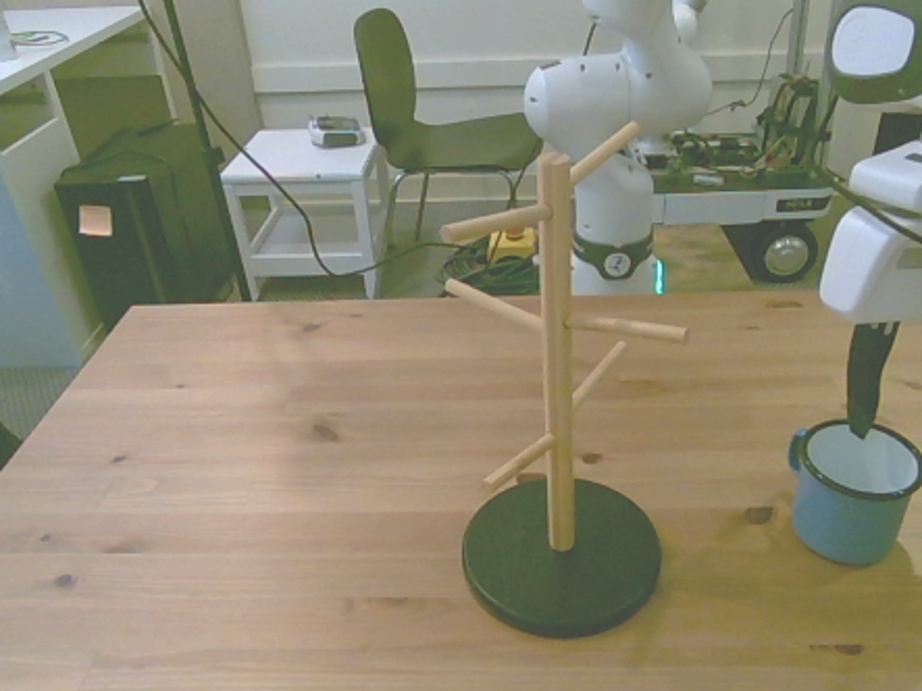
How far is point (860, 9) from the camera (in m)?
0.57
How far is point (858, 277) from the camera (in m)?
0.53
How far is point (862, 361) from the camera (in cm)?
58.9
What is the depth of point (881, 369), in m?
0.58
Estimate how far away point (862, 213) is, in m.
0.54
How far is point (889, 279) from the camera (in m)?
0.54
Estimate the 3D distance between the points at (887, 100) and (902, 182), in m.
0.09
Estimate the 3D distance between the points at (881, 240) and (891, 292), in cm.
4.6
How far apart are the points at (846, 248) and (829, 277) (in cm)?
2.3
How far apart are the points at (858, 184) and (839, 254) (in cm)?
4.9
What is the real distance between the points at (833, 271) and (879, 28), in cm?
16.9
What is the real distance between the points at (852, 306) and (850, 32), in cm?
20.2
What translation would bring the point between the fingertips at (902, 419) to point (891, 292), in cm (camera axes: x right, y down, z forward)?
-4.8, -9.2, -8.1
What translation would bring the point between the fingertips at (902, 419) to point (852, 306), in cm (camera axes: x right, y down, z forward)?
-7.7, -8.2, -8.6
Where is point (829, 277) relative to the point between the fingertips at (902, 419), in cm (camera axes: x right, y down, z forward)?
-8.7, -10.3, -7.2
